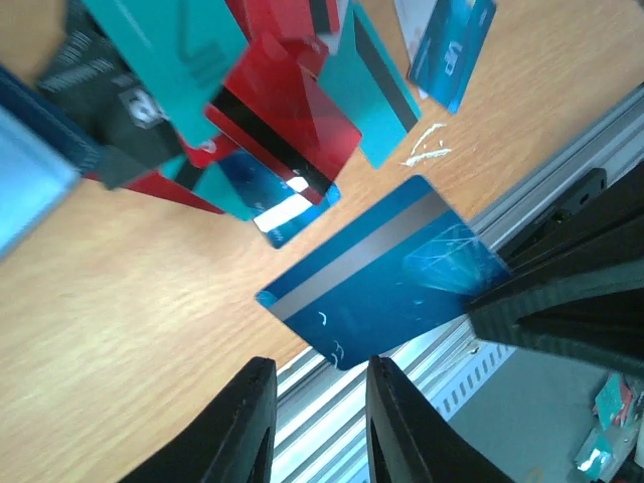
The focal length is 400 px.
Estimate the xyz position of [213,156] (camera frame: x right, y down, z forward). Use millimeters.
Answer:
(-54, -42, 201)

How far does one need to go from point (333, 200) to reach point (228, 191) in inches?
2.65

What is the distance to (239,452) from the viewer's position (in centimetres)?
6.8

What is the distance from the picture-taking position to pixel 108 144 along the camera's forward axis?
0.577 feet

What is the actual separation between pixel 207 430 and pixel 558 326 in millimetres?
121

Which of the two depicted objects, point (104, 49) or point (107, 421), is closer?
point (104, 49)

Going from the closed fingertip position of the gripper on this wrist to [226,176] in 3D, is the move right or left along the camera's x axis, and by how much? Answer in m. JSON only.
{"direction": "left", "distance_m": 0.049}

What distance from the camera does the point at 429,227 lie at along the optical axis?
5.02 inches

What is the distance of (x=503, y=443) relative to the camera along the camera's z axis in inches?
16.85

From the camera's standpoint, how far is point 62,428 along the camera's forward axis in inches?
7.67

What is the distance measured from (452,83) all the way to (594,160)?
232 millimetres

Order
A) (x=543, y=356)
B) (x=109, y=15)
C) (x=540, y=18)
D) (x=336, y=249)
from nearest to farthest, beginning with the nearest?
1. (x=336, y=249)
2. (x=109, y=15)
3. (x=540, y=18)
4. (x=543, y=356)

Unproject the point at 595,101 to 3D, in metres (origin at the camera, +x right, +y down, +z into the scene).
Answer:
(0.274, -0.136, 0.386)

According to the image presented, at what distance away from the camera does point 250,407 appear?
0.239ft

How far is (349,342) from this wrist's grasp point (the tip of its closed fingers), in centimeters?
6.3

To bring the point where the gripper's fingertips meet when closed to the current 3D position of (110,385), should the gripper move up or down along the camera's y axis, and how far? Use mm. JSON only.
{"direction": "down", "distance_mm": 42}

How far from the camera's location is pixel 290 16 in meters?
0.20

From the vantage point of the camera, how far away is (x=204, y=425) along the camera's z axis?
0.06 m

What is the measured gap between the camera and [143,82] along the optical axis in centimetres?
17.7

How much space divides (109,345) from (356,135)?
18.1cm

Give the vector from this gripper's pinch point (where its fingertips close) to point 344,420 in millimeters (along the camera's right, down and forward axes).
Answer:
(19, 103, 201)

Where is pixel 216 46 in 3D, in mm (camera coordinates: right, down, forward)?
(-49, -92, 189)

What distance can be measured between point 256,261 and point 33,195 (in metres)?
0.11

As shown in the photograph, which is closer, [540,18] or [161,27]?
[161,27]

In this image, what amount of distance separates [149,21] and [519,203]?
0.32 meters

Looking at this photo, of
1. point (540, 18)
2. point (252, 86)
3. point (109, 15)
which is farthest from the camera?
point (540, 18)
